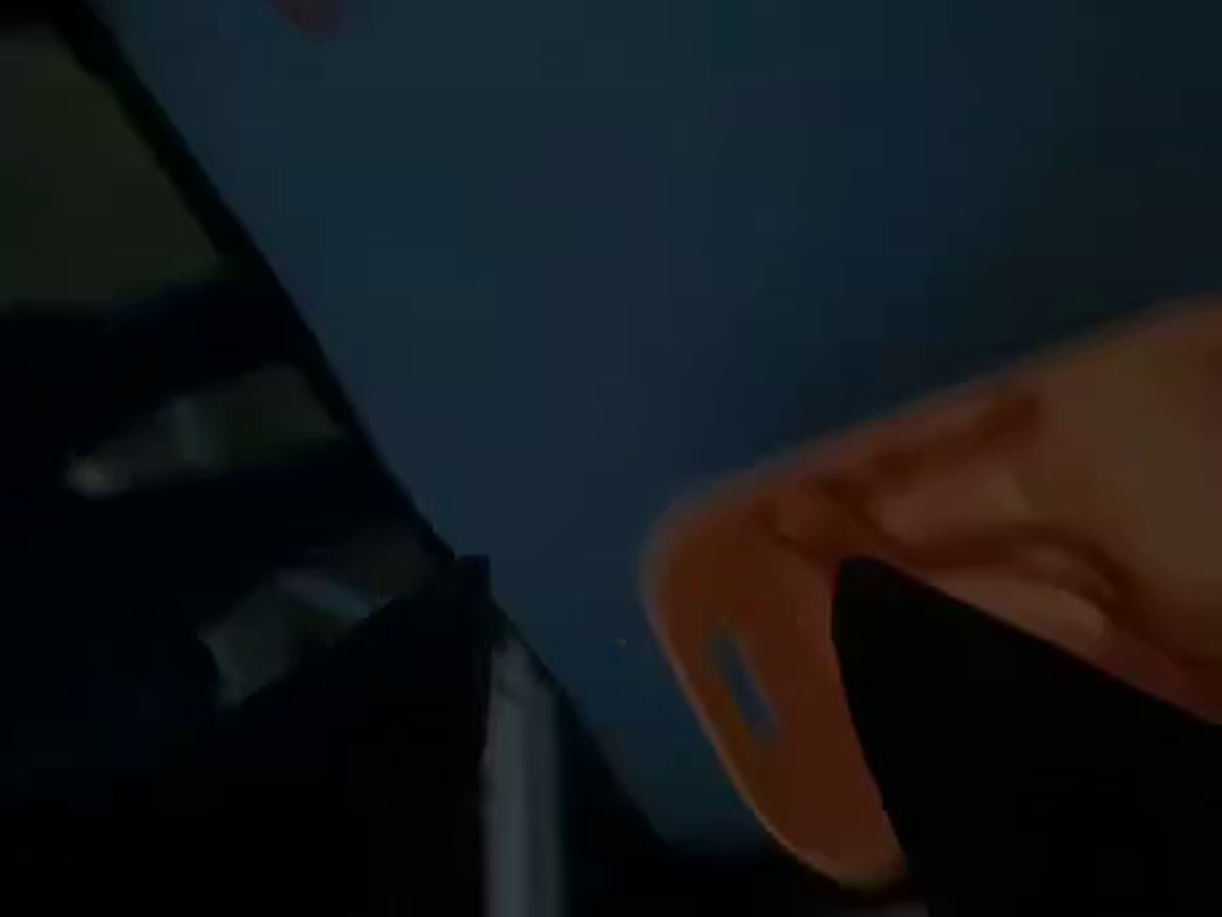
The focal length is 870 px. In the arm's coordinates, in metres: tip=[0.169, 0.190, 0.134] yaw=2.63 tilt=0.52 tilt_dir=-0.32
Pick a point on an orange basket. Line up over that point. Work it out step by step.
Orange basket: pixel (1161, 493)
Where the gripper would land: (906, 307)
Error right in the image ≈ 0.064 m
Error up in the image ≈ -0.032 m
Image right, in the arm's axes = (cos(yaw), sin(yaw)) = (cos(2.63), sin(2.63)) = (-0.872, 0.490)
Image up, in the arm's axes = (-sin(yaw), cos(yaw)) = (-0.490, -0.872)
Move = error right × image right + error up × image up = 0.064 × (-0.872, 0.490) + (-0.032) × (-0.490, -0.872) = (-0.040, 0.059) m
Target = tip + move = (0.169, 0.190) + (-0.040, 0.059) = (0.129, 0.249) m
Distance to move = √((-0.040)² + 0.059²) = 0.071 m
Lined up before moving (within 0.02 m)? 0.071 ≥ 0.02, so no
